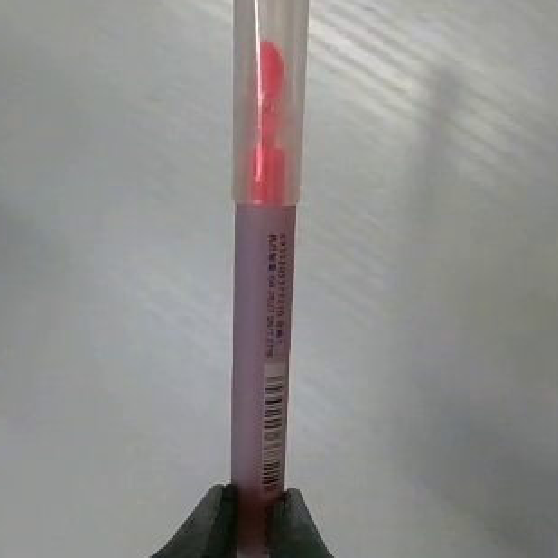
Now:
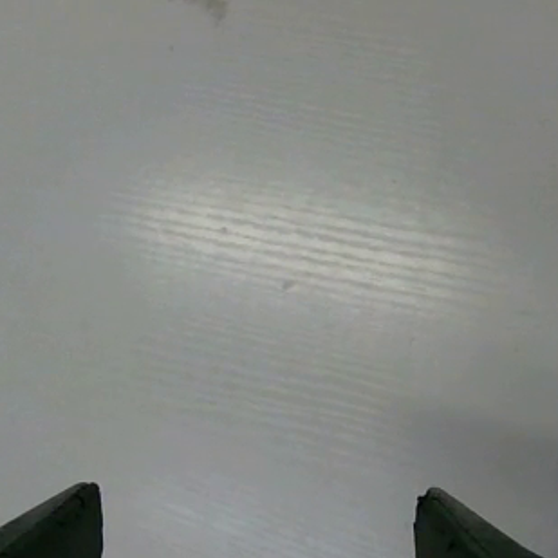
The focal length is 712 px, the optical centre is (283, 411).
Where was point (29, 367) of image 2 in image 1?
[139, 233]
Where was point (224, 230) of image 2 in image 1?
[513, 159]
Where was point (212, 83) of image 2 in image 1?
out of view
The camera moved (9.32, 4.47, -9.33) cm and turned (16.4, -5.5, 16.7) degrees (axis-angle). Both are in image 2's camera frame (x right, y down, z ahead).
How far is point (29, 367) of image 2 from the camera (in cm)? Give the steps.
Same point in image 1: (139, 233)
Lens distortion: small
With the camera's turn undone = (139, 233) rotated by (-16.4, 5.5, -16.7) degrees = (197, 476)
Shift in x = 197 - 29 = 168 px
Pixels from centre = 197 - 283 = -86 px
Depth = (focal length · move right - pixels from centre · move ahead) / shift = (712 · 9.32 - (-86) · (-9.33)) / 168 = (6635.84 - 802.38) / 168 = 5833.46 / 168 = 34.7 cm
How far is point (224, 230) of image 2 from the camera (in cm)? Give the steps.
Same point in image 1: (513, 159)
Lens distortion: small
With the camera's turn undone = (513, 159) rotated by (-16.4, 5.5, -16.7) degrees = (520, 304)
Shift in x = 520 - 224 = 296 px
Pixels from centre = 520 - 283 = 237 px
Depth = (focal length · move right - pixels from centre · move ahead) / shift = (712 · 9.32 - 237 · (-9.33)) / 296 = (6635.84 - (-2211.21)) / 296 = 8847.05 / 296 = 29.9 cm
